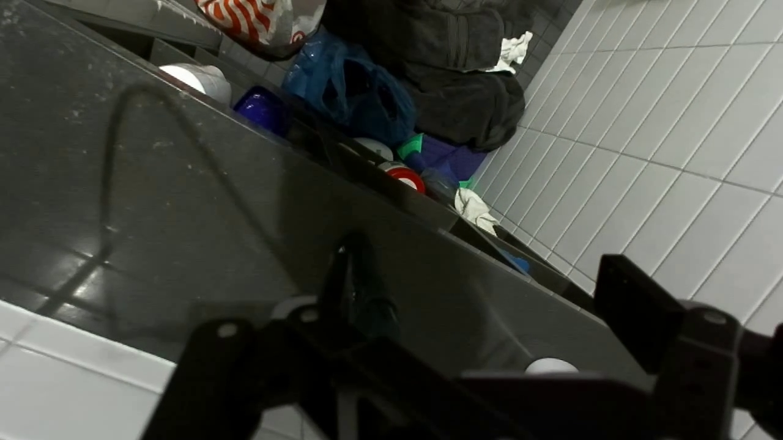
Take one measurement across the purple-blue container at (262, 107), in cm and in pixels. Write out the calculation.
True size ≈ 7.2 cm
Edges: (244, 95), (291, 125)
Size in the image = sqrt((291 - 244)^2 + (125 - 95)^2) = 56 px
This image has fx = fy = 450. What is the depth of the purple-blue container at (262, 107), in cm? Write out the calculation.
Depth = focal length * true size / size in the image = 450 * 7.2 / 56 = 57.9 cm
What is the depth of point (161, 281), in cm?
35.9
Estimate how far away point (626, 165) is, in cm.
85.5
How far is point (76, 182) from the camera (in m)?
0.322
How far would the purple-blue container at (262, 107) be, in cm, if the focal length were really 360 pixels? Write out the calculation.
Depth = focal length * true size / size in the image = 360 * 7.2 / 56 = 46.3 cm
